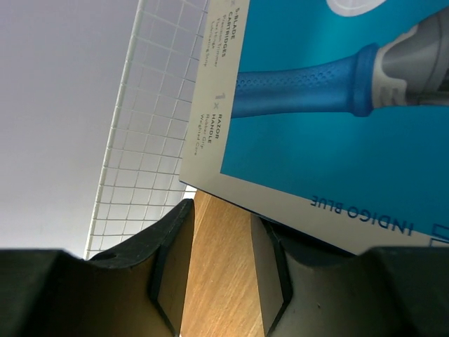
Relative to the end effector, the handle near (302,93) falls on the right.
Measured at the fingertips, my distance to the light-brown wooden board near (217,302) is 7.2 cm.
